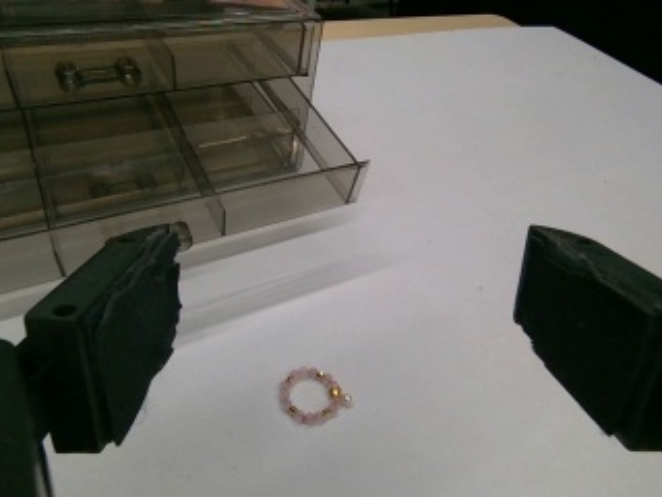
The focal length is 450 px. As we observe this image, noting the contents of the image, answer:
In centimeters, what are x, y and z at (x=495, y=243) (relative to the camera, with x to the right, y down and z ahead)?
(10.8, -0.3, 29.8)

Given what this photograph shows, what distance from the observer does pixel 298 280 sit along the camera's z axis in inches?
9.84

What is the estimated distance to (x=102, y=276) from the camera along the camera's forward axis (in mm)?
76

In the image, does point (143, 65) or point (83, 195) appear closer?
point (143, 65)

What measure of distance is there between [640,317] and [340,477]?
14.8 centimetres

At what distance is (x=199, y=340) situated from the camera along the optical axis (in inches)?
8.46

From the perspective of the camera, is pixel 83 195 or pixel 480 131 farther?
pixel 480 131

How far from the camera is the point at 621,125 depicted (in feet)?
1.488

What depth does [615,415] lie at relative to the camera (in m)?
0.074

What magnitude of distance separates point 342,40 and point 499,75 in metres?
0.172

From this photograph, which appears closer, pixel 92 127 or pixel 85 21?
pixel 85 21

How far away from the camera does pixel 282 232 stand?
0.896 ft

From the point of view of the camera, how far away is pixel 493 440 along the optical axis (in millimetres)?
206

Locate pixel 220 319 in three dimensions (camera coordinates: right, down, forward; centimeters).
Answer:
(-5.6, 3.6, 22.5)

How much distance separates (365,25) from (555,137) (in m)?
0.261

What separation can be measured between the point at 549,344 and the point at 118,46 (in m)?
0.210

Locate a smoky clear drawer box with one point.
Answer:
(87, 133)

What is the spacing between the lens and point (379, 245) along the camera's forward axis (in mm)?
279

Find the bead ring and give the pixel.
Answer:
(315, 396)
